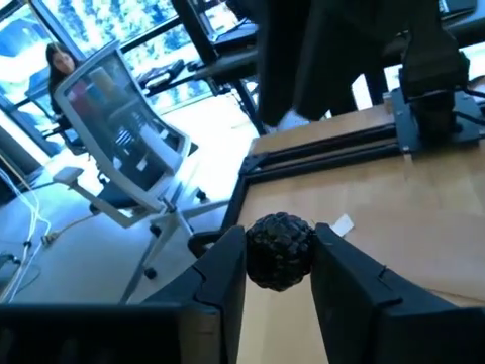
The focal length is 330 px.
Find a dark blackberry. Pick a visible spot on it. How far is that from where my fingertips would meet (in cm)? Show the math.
Where the fingertips would meet: at (279, 242), depth ≈ 11.0 cm
Dark blackberry: at (279, 251), depth ≈ 10.1 cm
Forward = object depth - fingertip depth = 10.1 - 11.0 = -0.9 cm
Right of the fingertips ≈ -0.1 cm
Down from the fingertips ≈ 0.1 cm
Total distance = sqrt(forward^2 + right^2 + down^2) = sqrt((-0.9)^2 + (-0.1)^2 + 0.1^2) = 0.9 cm
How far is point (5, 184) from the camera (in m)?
4.08
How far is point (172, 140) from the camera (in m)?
1.72
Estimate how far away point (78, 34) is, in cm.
358.0
